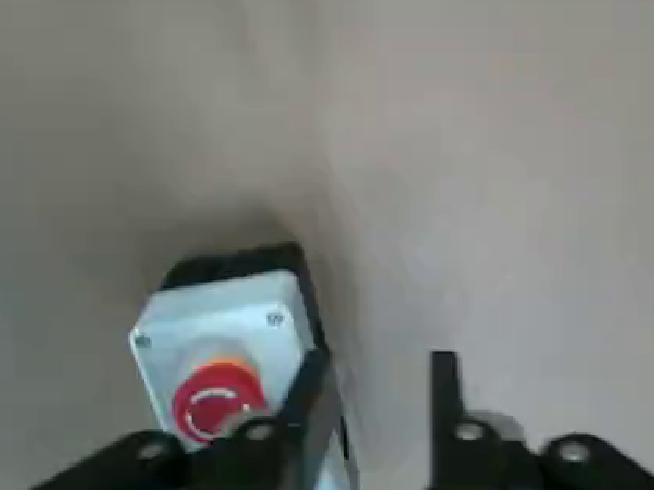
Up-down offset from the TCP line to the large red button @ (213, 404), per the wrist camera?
down by 4.8 centimeters
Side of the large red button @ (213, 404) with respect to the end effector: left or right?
left
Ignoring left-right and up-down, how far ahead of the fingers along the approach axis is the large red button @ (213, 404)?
about 8.1 centimeters
